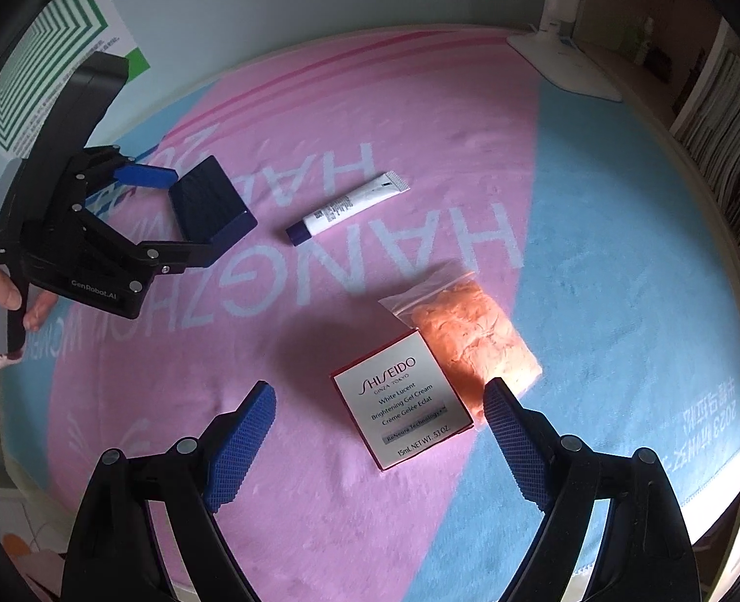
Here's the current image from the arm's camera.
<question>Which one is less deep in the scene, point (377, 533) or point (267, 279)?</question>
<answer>Pretty sure it's point (377, 533).</answer>
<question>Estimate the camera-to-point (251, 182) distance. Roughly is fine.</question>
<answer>It's roughly 21 cm from the lens.</answer>
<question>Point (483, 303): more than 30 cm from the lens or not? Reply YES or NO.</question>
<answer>NO</answer>
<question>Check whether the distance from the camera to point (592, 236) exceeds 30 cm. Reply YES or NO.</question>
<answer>NO</answer>
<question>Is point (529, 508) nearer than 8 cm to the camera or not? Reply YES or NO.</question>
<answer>NO</answer>
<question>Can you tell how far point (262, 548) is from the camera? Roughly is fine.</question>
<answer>The depth is 12 cm.</answer>
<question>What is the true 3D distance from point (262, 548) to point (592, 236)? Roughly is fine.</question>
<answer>They're about 29 cm apart.</answer>
